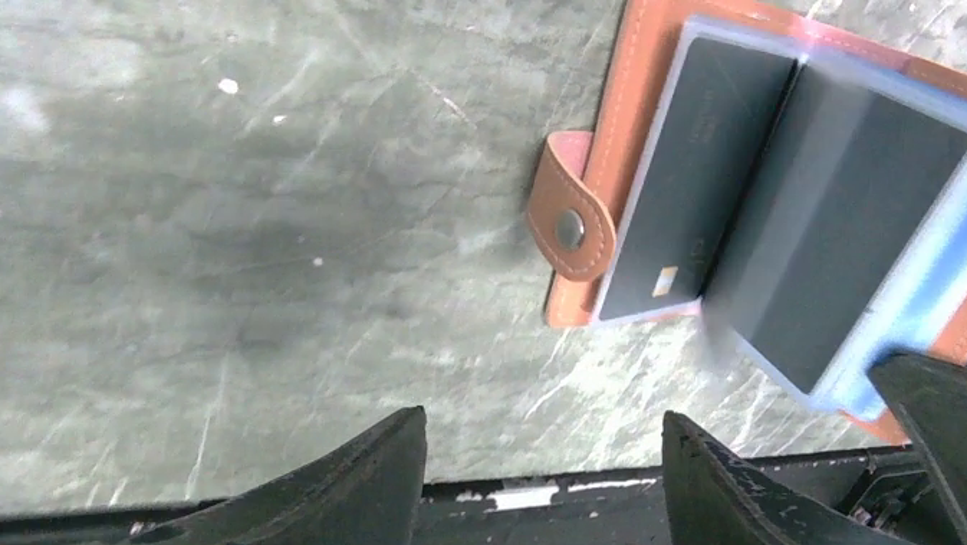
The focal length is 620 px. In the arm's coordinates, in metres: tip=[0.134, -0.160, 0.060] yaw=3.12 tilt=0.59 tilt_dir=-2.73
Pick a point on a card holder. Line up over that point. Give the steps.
Card holder: pixel (588, 161)
Where the gripper would land: (454, 312)
Gap right in the image ≈ 0.042 m
Gap up in the image ≈ 0.041 m
Image right, in the arm's axes = (cos(yaw), sin(yaw)) = (cos(3.12), sin(3.12)) = (-1.000, 0.022)
Image up, in the arm's axes = (-sin(yaw), cos(yaw)) = (-0.022, -1.000)
Move = gap right × image right + gap up × image up = 0.042 × (-1.000, 0.022) + 0.041 × (-0.022, -1.000) = (-0.043, -0.040) m
Target = tip + move = (0.134, -0.160) + (-0.043, -0.040) = (0.091, -0.200) m
Length of the move = √((-0.043)² + (-0.040)²) = 0.059 m
Already lined up (within 0.02 m)? 0.059 ≥ 0.02, so no
